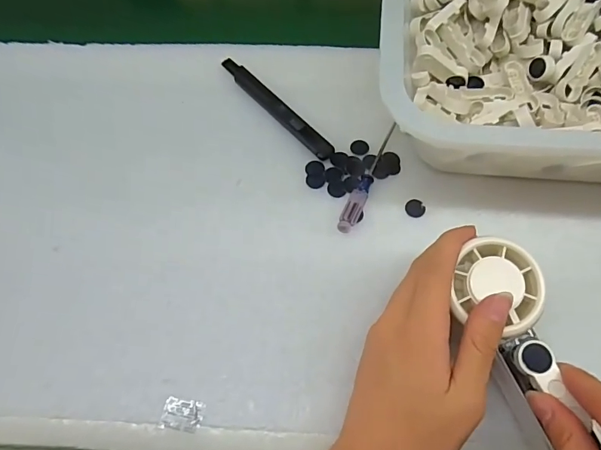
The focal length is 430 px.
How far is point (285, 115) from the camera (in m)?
0.356
